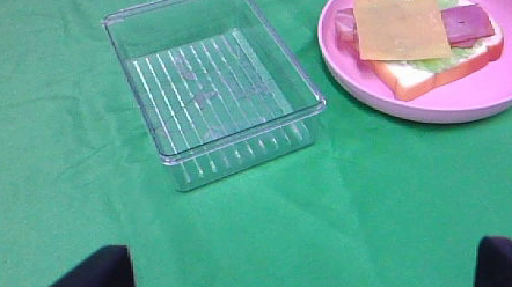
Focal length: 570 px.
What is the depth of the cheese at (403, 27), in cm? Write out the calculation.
Physical size ≈ 8.0 cm
Edges: (357, 27), (444, 27)
Apparent size = 444 − 357 = 87 px
Distance = focal length × physical size ÷ apparent size = 570 × 8.0 ÷ 87 = 52.4 cm
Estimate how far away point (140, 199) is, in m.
0.440
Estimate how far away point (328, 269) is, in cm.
40.0
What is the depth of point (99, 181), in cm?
45.2
